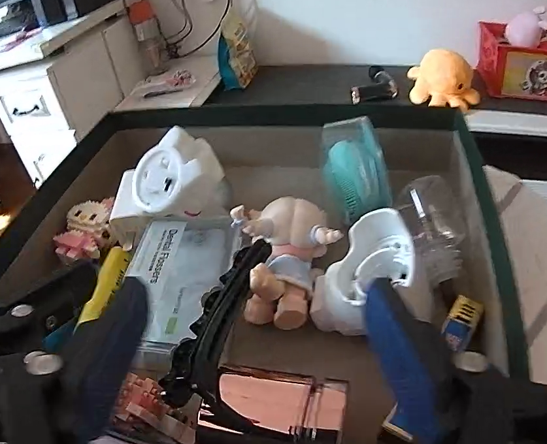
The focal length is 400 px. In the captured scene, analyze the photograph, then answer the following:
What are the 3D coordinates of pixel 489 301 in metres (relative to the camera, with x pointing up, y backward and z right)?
(-0.039, -0.169, 0.102)

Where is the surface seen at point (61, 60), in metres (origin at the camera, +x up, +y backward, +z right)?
(0.409, -0.878, -0.548)

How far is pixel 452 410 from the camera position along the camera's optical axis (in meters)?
0.071

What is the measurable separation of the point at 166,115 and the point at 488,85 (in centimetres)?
103.0

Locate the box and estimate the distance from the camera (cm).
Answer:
(491, 233), 17.7 cm

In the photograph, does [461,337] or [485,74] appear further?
[485,74]

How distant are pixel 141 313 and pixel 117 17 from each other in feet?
4.120

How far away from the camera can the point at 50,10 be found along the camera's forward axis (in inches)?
36.41

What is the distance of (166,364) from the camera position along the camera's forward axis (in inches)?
6.96

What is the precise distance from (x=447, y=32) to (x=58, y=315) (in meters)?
1.273

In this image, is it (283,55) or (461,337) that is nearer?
(461,337)

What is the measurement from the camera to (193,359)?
0.485 feet

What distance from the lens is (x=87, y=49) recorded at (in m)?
0.959

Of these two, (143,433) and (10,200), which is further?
(10,200)

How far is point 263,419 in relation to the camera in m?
0.130

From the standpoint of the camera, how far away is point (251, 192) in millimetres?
292

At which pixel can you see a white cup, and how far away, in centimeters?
(376, 266), 17.8 centimeters

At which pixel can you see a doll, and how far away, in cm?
(287,251), 21.0 cm

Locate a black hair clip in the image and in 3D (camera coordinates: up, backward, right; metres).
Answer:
(214, 332), at (-0.045, -0.160, -0.024)

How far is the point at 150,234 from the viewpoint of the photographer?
224 millimetres

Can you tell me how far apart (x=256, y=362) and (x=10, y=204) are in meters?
1.853

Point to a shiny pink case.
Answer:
(271, 409)
